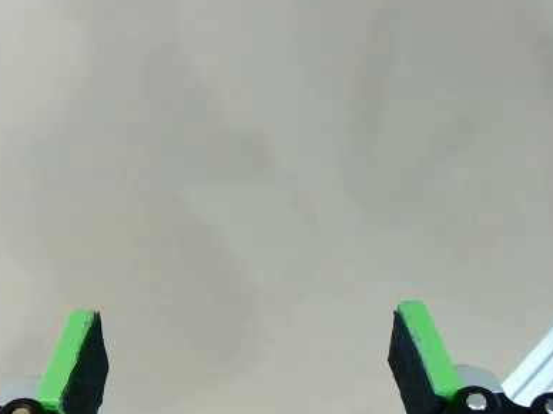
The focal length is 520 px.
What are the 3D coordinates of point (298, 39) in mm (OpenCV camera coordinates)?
(17, -121, 359)

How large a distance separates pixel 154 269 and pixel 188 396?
0.317 ft

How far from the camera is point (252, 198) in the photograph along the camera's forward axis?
35.8cm

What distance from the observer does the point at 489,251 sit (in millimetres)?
367

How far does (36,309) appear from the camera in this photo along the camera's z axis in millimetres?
349

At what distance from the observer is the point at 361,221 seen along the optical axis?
1.187 feet

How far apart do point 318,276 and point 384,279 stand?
0.048 meters

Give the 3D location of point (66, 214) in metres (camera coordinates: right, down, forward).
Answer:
(-0.151, 0.006, 0.351)

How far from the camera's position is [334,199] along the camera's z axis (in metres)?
0.361

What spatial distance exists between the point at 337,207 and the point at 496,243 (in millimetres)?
128

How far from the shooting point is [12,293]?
1.142ft

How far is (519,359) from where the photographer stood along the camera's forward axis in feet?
1.206

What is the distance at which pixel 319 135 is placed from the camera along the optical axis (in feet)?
1.182

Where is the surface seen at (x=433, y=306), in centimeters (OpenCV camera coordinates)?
(11.7, 7.4, 36.7)

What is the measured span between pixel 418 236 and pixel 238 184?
13.4cm

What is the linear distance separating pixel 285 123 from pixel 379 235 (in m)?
0.104

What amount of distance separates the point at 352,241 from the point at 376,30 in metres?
0.156

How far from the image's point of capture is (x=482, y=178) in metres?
0.367
